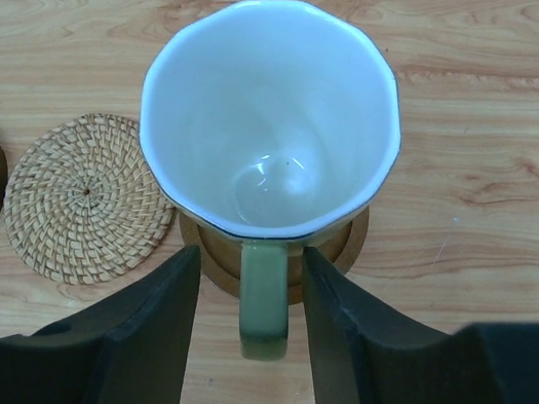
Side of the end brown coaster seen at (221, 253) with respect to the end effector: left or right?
My answer: left.
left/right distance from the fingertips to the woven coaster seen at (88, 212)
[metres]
0.101 metres left, approximately.
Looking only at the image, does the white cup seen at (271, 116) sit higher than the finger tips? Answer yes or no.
Yes.
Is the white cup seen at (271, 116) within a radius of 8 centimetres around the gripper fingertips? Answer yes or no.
Yes
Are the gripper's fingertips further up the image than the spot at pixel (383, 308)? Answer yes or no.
Yes.
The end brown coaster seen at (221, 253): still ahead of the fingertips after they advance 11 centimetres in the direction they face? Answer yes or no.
No
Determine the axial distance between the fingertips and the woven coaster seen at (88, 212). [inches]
Estimated 2.7 inches.
